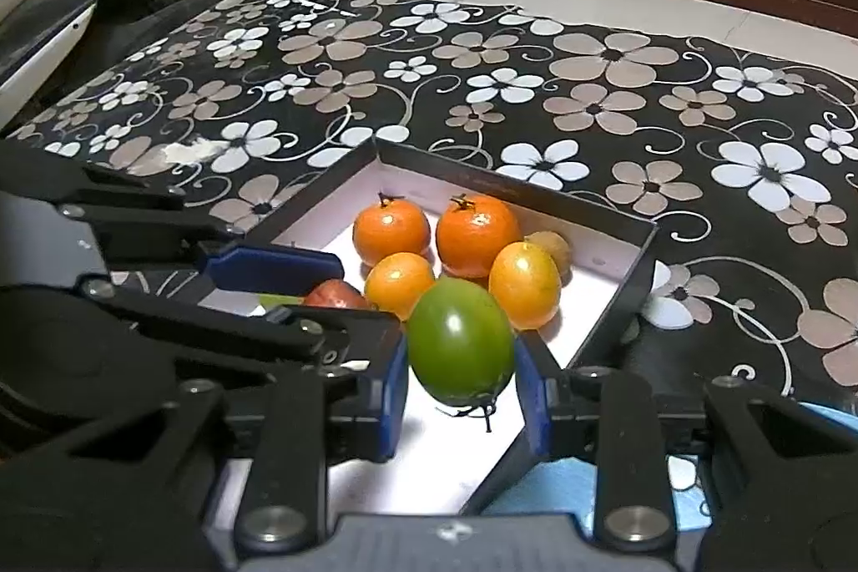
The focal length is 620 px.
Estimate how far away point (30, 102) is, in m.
0.973
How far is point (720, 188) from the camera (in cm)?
34.4
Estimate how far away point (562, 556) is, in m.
0.053
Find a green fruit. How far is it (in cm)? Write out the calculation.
Location: (458, 334)
Opposite edges: (453, 278), (467, 407)
Size in pixels = √((467 - 453)² + (407 - 278)²) = 130 px
Actual size ≈ 3.1 cm
Distance = focal length · actual size / size in pixels = 620 · 3.1 / 130 = 14.8 cm
